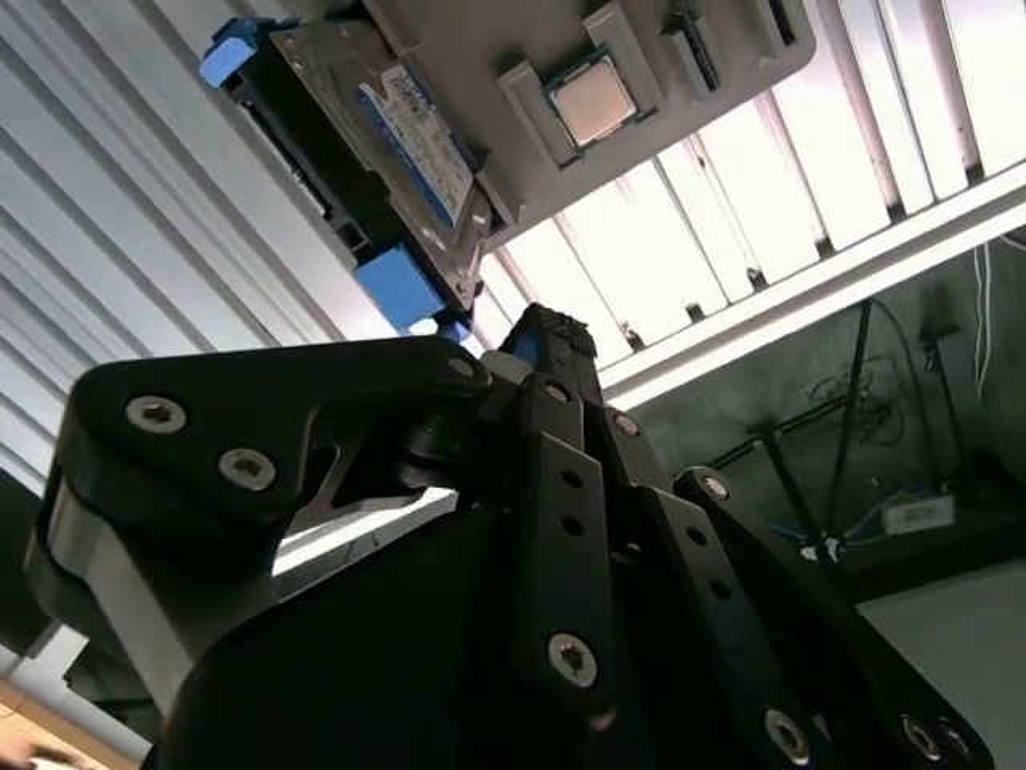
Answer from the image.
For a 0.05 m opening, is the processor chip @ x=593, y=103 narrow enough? Yes.
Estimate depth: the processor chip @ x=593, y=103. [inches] 12.1
